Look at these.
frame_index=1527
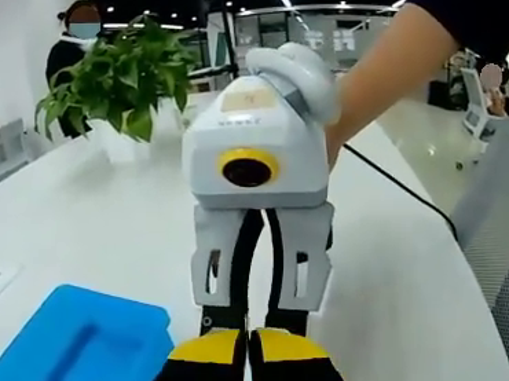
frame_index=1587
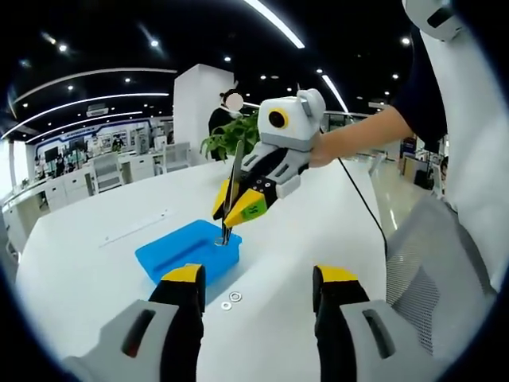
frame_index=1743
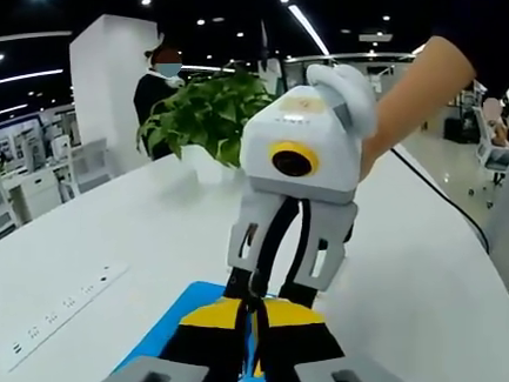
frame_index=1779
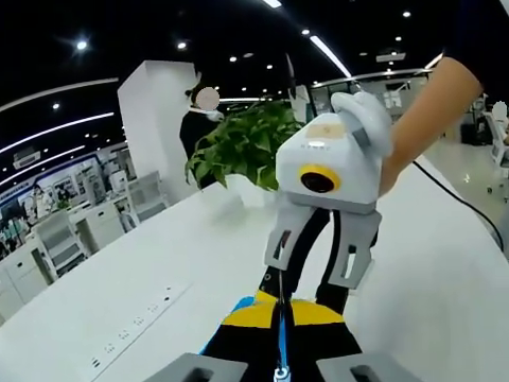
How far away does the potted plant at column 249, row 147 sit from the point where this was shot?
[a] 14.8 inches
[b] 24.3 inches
[b]

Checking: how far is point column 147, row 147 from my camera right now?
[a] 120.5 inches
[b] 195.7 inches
[a]

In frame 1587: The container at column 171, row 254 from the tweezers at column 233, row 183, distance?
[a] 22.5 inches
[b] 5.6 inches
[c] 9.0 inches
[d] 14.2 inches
[c]

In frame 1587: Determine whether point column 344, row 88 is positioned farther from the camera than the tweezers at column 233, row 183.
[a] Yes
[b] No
[a]

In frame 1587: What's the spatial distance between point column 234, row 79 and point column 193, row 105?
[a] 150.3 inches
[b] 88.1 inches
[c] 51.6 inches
[c]

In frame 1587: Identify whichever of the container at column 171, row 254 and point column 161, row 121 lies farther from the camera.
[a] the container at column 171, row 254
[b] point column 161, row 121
[b]

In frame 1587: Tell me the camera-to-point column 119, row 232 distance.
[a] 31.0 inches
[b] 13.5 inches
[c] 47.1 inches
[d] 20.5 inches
[b]

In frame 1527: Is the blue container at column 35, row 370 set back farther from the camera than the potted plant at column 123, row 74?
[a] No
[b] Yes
[a]

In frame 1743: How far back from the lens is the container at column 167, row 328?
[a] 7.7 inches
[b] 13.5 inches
[a]

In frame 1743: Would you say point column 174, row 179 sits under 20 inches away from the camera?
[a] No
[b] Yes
[a]

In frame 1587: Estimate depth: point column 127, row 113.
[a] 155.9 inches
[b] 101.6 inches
[a]

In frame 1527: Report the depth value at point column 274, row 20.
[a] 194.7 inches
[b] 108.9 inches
[a]

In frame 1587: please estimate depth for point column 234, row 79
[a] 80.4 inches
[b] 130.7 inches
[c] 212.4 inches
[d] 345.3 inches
[b]

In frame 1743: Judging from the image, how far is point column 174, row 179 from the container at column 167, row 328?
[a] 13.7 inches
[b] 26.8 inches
[b]

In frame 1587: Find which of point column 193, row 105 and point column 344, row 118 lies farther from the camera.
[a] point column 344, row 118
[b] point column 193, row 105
[a]

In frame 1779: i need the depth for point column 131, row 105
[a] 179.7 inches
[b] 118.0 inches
[b]

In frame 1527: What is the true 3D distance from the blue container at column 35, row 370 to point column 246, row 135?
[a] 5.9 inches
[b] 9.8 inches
[b]

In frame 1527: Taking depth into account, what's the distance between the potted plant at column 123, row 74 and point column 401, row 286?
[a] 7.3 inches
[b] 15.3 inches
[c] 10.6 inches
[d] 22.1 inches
[d]

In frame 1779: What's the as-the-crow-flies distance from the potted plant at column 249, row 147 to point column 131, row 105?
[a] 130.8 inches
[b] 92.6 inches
[a]

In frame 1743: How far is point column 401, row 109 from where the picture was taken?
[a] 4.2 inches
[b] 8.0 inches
[b]

